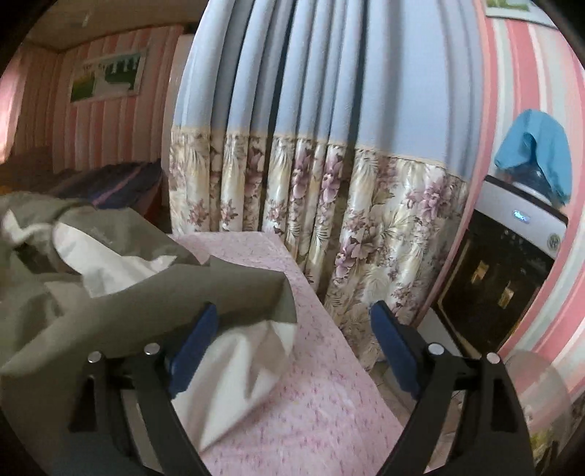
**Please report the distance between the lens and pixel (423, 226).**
21.3 in

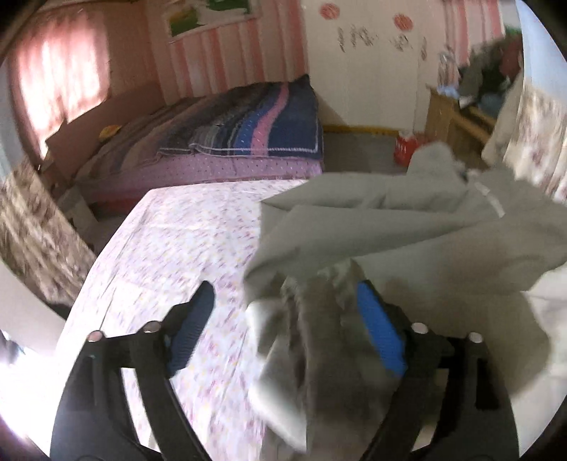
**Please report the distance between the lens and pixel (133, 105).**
80.3 in

